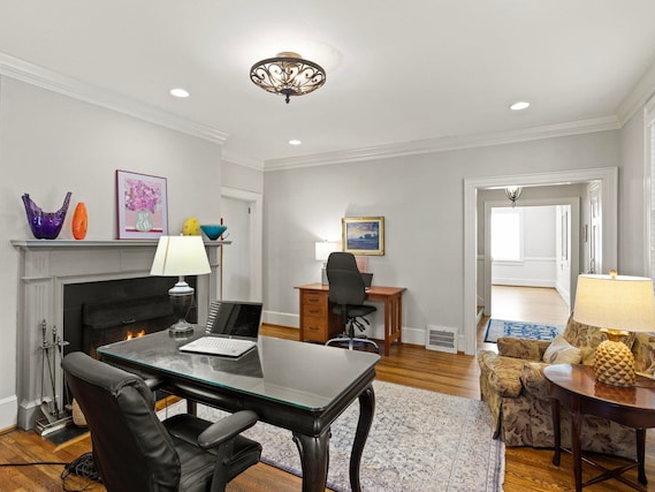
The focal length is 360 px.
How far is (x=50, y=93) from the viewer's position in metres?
2.60

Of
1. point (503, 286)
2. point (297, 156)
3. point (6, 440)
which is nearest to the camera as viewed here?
point (6, 440)

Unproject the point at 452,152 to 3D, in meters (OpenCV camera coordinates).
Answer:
(1.50, -1.12, 4.45)

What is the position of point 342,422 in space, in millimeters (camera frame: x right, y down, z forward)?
(106, 1293, 2678)

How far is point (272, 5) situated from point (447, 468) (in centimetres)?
276

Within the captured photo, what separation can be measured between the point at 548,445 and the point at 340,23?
114 inches

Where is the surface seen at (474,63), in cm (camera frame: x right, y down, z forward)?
(103, -127, 260)

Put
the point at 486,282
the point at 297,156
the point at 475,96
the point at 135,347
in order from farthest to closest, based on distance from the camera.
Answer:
the point at 486,282 → the point at 297,156 → the point at 475,96 → the point at 135,347

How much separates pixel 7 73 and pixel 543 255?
11.7m

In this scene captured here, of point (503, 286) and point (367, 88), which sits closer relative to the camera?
point (367, 88)

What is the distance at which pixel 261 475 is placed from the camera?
205 centimetres

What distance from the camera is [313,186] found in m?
5.33

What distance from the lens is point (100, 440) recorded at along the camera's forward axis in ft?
3.97

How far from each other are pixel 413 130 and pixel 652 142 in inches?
79.6

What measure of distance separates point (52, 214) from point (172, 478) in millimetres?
2174

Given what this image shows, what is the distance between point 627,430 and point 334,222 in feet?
12.1

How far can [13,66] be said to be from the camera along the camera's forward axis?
7.75ft

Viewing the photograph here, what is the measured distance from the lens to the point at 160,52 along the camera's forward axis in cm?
236

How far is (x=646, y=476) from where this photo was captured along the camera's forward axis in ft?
7.01

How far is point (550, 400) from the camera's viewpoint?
2320mm

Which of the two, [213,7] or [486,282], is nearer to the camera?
[213,7]

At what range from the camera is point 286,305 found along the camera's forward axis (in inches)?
220
